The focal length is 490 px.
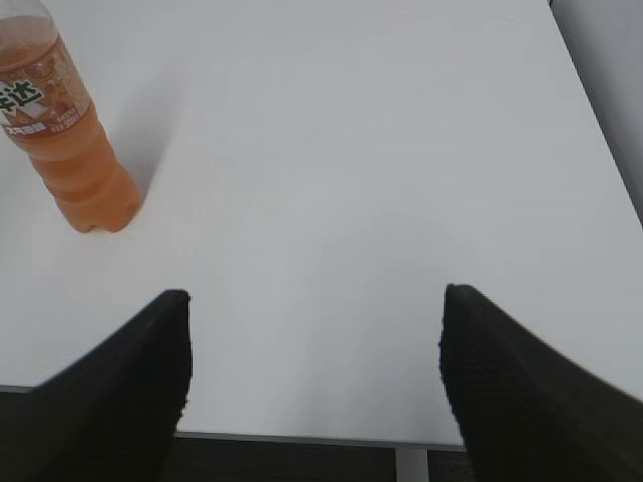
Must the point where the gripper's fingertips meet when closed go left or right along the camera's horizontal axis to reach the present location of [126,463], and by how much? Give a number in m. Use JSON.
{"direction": "left", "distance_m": 0.032}

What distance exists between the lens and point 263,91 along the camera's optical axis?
0.547m

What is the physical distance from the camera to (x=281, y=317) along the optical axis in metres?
0.384

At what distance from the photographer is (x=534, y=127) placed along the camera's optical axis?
51.0 centimetres

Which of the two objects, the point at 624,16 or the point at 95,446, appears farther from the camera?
the point at 624,16

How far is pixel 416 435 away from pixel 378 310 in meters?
0.093

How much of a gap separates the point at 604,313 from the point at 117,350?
393 mm

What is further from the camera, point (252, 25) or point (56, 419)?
point (252, 25)

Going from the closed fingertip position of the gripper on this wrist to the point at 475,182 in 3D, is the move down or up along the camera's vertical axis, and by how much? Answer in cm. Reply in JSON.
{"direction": "up", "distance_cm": 6.3}

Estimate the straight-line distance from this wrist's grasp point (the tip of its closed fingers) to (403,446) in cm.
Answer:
25.1

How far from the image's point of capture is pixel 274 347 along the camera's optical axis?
37.0 cm

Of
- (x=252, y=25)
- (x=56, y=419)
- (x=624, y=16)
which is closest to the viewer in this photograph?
(x=56, y=419)

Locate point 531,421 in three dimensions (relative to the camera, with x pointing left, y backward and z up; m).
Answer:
(-0.032, -0.076, -0.030)

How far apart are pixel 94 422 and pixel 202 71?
1.794 feet

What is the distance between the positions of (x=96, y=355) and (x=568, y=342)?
0.366 metres

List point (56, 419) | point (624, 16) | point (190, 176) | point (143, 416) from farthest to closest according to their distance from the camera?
1. point (624, 16)
2. point (190, 176)
3. point (143, 416)
4. point (56, 419)

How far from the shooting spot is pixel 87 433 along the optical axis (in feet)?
0.228

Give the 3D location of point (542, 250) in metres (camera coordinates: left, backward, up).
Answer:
(-0.185, -0.420, -0.024)

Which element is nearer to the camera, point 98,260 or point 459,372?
point 459,372

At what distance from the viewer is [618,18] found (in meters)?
0.540

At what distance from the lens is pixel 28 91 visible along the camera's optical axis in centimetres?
31.6

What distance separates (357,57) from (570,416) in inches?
22.03

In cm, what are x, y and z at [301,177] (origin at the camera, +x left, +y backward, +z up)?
(2.1, -47.1, 4.3)

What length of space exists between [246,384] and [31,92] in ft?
0.790

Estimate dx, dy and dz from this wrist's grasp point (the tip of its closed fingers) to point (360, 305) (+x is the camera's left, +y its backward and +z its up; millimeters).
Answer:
(-30, -269, -41)

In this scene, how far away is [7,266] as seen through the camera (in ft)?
1.356

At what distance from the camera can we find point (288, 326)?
379mm
